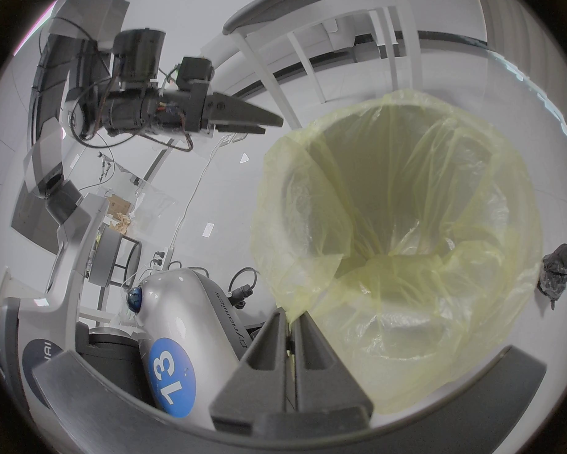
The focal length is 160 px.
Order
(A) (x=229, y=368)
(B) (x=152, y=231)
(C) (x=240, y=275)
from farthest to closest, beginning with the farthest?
(B) (x=152, y=231) → (C) (x=240, y=275) → (A) (x=229, y=368)

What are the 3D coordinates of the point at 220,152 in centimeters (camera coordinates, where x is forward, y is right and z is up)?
(93.3, -40.6, 47.3)

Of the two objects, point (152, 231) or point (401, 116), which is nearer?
point (401, 116)

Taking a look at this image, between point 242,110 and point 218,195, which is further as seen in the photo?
point 218,195

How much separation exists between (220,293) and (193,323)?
0.075m

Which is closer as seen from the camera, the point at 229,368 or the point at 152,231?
the point at 229,368

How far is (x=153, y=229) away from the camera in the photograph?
107.9cm

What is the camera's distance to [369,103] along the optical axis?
150 mm

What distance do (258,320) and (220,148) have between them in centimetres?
105.1

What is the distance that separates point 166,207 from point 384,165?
138.8 centimetres

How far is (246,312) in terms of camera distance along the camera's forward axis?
386 millimetres

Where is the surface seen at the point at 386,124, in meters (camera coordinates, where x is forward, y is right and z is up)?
(0.150, 0.124, 0.123)

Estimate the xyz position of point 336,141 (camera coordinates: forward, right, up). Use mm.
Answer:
(167, 61, 100)

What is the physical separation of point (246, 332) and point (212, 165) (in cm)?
96.5

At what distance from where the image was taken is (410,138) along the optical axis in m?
0.143

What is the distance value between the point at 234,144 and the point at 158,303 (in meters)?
0.931

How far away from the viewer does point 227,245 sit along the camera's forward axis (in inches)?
20.88

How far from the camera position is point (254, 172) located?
632mm

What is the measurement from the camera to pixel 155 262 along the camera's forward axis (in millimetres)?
698

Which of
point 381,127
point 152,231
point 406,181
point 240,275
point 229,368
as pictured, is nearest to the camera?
point 229,368

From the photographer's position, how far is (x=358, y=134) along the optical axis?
6.28 inches

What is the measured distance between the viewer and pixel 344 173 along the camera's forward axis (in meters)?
0.196

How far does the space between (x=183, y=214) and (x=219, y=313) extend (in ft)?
2.739
